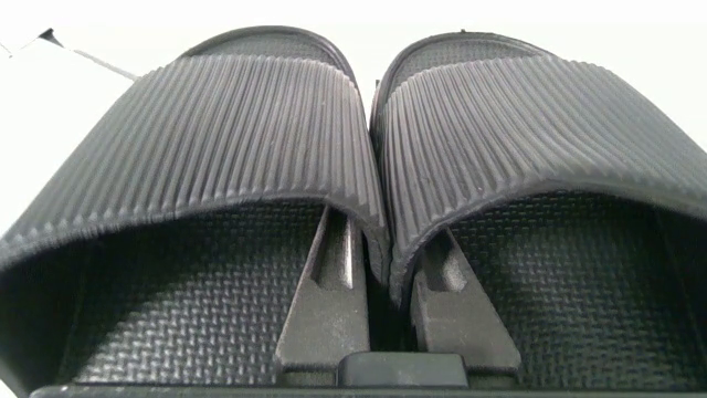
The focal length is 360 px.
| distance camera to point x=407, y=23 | 37.6 centimetres |
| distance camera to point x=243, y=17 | 41.6 centimetres |
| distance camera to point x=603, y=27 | 34.9 centimetres |
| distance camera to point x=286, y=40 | 13.8 centimetres |
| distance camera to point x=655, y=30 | 34.2 centimetres |
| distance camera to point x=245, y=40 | 13.8 centimetres |
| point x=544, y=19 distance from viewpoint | 36.1 centimetres |
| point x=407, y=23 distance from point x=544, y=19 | 13.6 centimetres |
